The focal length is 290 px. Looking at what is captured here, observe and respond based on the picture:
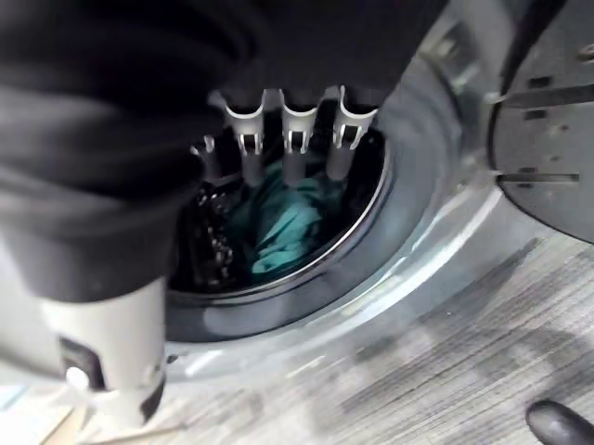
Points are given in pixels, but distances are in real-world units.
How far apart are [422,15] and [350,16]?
20 millimetres

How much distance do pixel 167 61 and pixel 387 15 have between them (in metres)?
0.05

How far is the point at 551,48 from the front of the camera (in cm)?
15.0

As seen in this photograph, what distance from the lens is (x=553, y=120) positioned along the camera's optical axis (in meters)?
0.17

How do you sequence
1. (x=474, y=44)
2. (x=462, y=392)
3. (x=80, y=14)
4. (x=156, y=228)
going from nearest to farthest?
(x=80, y=14)
(x=156, y=228)
(x=474, y=44)
(x=462, y=392)

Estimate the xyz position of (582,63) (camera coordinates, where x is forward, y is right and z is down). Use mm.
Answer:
(149, 153, -92)

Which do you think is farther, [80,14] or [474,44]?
[474,44]

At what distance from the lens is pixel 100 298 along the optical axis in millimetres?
64

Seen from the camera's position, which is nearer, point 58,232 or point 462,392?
point 58,232

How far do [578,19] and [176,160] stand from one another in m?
0.20

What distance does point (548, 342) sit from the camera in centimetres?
47.7

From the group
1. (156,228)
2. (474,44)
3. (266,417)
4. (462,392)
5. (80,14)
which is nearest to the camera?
(80,14)

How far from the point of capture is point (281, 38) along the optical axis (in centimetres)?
6.1

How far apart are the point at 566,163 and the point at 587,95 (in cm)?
4.8

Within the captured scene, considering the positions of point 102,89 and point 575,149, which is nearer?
point 102,89

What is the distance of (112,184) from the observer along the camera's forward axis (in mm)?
53

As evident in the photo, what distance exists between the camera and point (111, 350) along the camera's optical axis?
0.242ft

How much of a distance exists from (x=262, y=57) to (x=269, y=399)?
77.3 cm

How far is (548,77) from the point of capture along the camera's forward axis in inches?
6.34

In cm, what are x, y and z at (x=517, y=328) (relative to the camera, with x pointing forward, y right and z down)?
(49.7, 38.7, 15.3)

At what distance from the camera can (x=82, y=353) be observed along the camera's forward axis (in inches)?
2.84

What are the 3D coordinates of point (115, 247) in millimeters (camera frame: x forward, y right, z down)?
(59, -36, 2)

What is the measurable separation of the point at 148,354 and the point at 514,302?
60.7 cm
